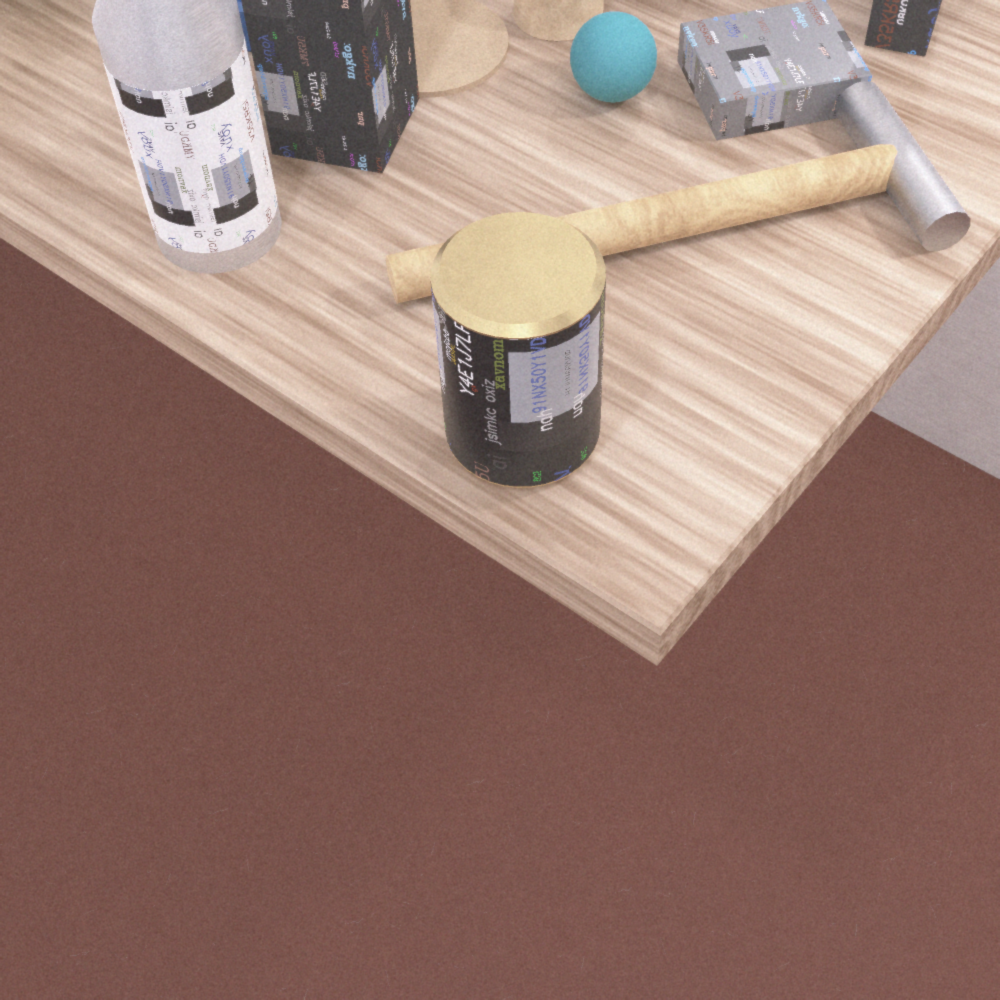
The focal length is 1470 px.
Side to side, the width of the can at pixel x=520, y=347 is about 71 millimeters.
Measured across, the ball at pixel x=613, y=56 comes to 48 millimeters.
In the real scene, the hammer at pixel x=765, y=195 and the ball at pixel x=613, y=56 are separated by 122 millimeters, point to point.
